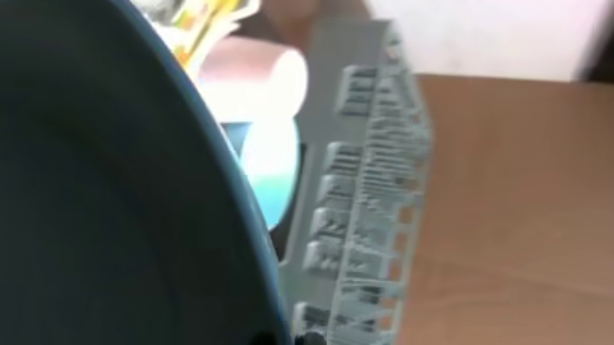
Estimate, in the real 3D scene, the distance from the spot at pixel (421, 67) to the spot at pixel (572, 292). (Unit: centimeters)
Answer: 55.2 cm
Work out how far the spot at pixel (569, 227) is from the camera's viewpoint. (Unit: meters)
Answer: 0.997 m
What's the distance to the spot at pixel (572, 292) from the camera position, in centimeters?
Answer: 97.3 cm
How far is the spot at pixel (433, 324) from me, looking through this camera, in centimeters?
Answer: 103.8 cm
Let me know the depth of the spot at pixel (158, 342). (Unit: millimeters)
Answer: 115 mm
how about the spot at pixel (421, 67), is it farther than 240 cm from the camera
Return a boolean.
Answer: false
